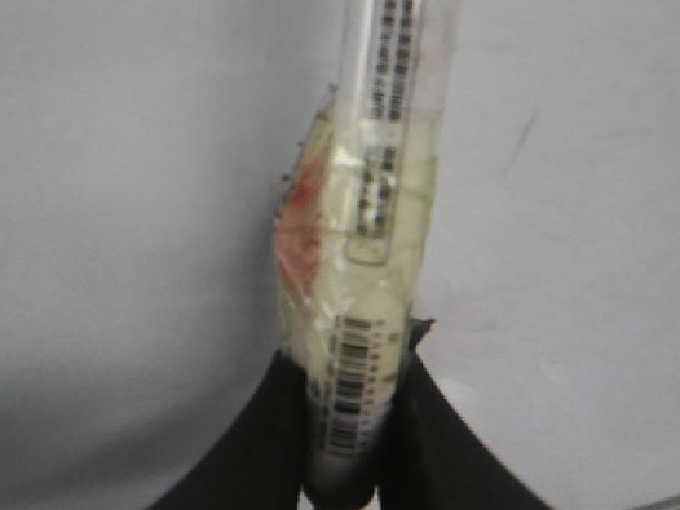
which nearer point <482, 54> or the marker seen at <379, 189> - the marker seen at <379, 189>
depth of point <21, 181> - 122 millimetres
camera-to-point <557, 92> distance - 139 millimetres
